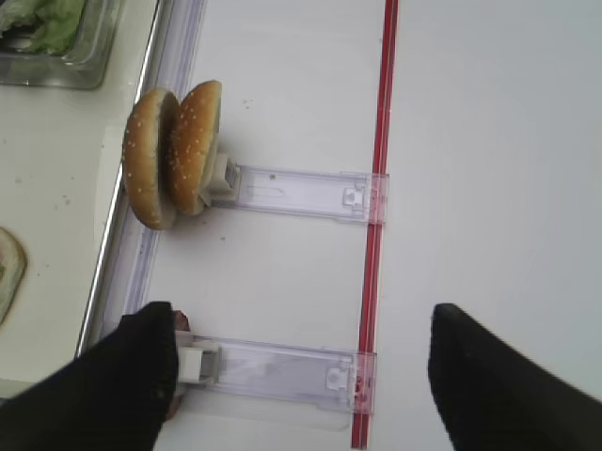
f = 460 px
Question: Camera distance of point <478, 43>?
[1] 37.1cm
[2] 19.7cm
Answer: 1

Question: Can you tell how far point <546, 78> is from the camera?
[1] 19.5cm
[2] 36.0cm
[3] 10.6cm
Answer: 2

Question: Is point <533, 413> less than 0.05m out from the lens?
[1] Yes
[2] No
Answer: 2

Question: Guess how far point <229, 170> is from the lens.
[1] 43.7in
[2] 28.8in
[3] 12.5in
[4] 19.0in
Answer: 3

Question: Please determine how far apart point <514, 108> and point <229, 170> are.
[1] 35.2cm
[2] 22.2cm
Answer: 2

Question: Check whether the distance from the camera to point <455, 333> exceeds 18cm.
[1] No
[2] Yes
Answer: 1

